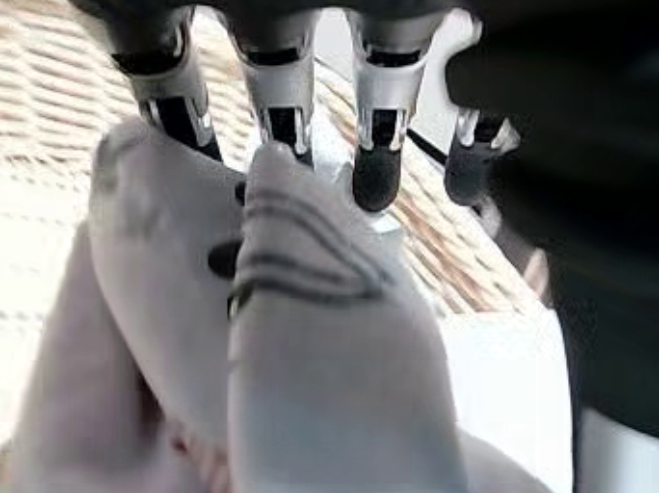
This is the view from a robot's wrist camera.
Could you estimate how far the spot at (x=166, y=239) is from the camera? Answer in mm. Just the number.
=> 101
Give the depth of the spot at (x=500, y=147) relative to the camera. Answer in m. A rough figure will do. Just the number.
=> 0.22
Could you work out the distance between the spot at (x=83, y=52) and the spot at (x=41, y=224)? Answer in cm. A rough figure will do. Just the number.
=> 7
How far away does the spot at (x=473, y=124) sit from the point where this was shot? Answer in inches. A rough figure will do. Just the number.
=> 9
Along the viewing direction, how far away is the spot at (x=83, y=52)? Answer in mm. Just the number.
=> 267
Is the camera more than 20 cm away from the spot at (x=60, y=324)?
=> No.
